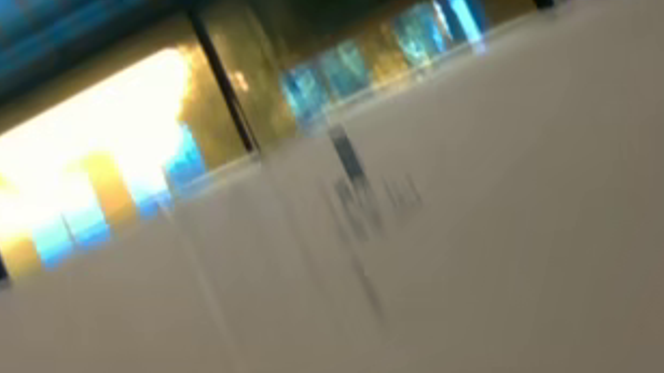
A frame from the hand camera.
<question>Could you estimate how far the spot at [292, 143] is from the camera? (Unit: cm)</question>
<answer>roughly 85.5 centimetres</answer>
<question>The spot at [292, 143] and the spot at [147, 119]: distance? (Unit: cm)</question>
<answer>roughly 220.4 centimetres</answer>
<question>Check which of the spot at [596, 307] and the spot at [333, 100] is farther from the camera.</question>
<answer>the spot at [333, 100]</answer>
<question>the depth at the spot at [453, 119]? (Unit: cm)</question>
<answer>roughly 81.7 centimetres</answer>
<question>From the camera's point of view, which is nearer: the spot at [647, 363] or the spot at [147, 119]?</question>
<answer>the spot at [647, 363]</answer>
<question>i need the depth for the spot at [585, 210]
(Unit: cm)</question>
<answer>roughly 79.4 centimetres</answer>
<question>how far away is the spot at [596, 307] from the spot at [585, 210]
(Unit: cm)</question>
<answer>roughly 11.1 centimetres</answer>
